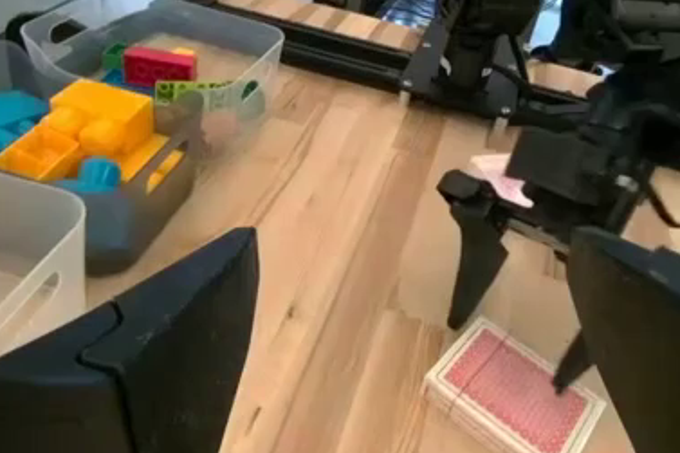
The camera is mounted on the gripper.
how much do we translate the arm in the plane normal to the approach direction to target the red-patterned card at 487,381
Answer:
6.0 centimeters to the right, 19.3 centimeters down
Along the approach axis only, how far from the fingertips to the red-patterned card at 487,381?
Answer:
about 18.6 centimeters
